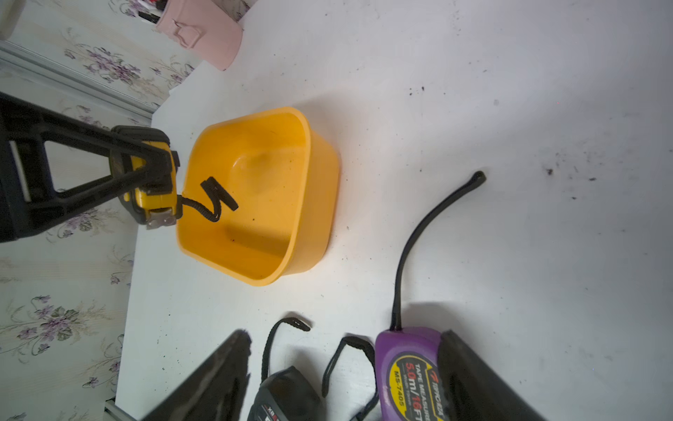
- The purple tape measure located at (407,367) on the left side of the tool?
[A] Yes
[B] No
- B
- The purple tape measure located at (407,367) relative to the end effector axis, up/down, as seen from the wrist camera?
[A] 7.6 centimeters up
[B] 7.6 centimeters down
- B
- Along the approach axis only, how far from the fingertips to the purple tape measure located at (407,367)?
[A] 5.4 centimeters
[B] 3.8 centimeters
- B
